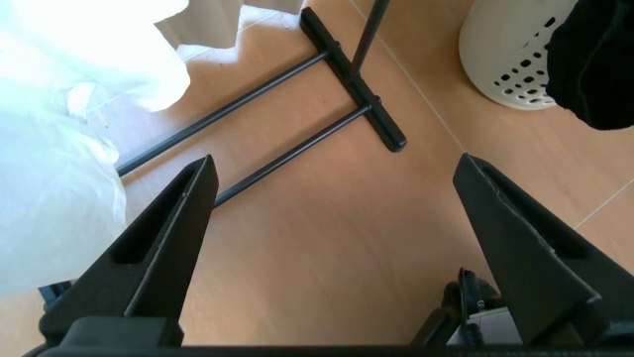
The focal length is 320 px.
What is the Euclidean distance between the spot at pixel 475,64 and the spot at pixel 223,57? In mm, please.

584 mm.

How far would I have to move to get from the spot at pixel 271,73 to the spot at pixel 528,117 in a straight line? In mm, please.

632 mm.

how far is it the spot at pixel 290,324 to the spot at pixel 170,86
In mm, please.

507 mm.

